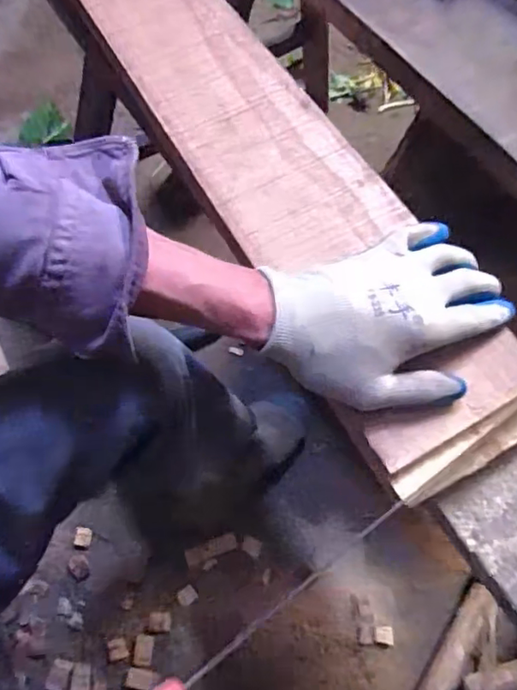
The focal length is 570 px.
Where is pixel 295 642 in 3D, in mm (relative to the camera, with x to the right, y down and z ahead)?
(48, 412, 796)

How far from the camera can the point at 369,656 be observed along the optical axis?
78.0 cm

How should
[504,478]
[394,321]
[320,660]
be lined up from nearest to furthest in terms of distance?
[394,321], [504,478], [320,660]

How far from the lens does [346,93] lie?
1.187 m

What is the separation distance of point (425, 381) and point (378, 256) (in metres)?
0.094

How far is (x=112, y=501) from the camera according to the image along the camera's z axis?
2.740ft

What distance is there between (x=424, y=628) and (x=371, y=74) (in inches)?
40.66

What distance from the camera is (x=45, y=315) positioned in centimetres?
32.5

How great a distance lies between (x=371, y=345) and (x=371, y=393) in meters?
0.031

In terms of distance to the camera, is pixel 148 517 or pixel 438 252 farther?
pixel 148 517

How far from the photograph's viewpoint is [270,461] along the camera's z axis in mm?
846

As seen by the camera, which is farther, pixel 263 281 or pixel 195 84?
pixel 195 84

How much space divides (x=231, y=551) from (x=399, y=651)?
261mm

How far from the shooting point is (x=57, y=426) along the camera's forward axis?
1.354 feet

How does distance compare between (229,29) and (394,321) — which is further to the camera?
(229,29)

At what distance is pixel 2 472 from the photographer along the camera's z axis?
397 millimetres

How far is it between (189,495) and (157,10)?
0.622 meters

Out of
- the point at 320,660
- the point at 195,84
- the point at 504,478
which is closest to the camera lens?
the point at 504,478

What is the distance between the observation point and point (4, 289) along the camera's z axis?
1.008 ft

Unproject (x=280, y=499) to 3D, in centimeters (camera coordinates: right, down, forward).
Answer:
(2.9, 22.6, 84.1)

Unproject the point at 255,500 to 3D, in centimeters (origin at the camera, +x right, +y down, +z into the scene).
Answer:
(-0.8, 22.8, 84.0)

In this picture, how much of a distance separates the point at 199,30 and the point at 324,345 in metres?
0.356

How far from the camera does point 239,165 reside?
0.472 meters
